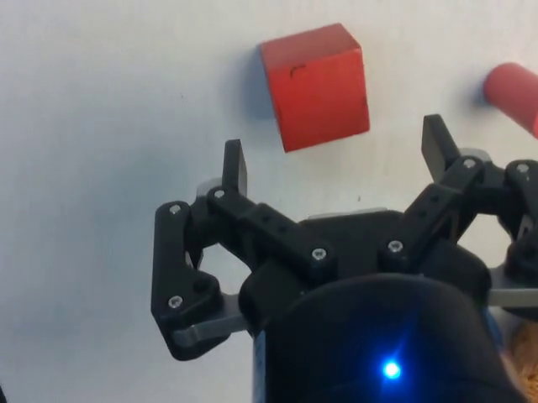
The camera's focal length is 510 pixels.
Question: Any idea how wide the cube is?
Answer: 4.9 centimeters

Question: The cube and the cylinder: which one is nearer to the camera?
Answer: the cube

